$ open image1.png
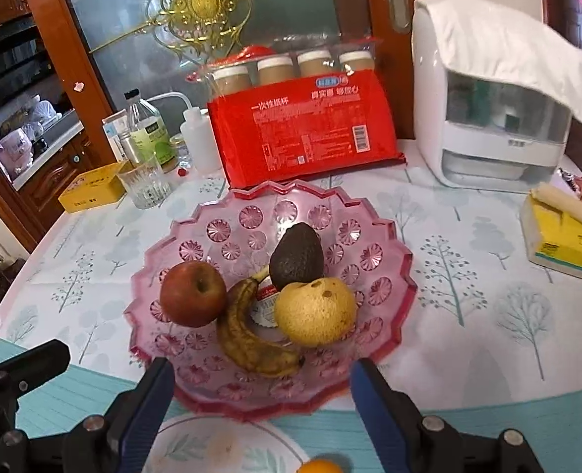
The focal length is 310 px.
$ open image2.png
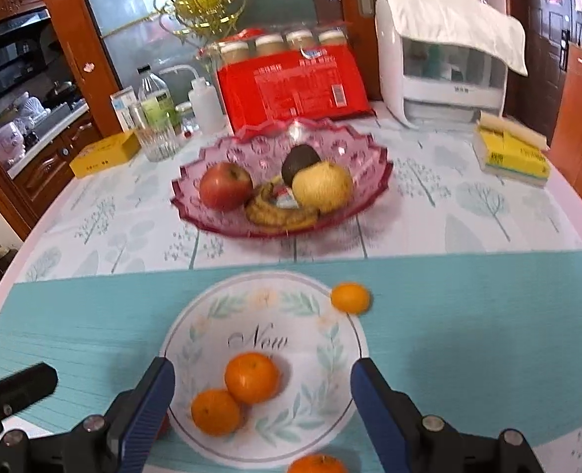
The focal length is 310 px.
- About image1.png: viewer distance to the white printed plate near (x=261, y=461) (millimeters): 205
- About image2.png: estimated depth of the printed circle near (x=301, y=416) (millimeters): 219
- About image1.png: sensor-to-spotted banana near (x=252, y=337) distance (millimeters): 251
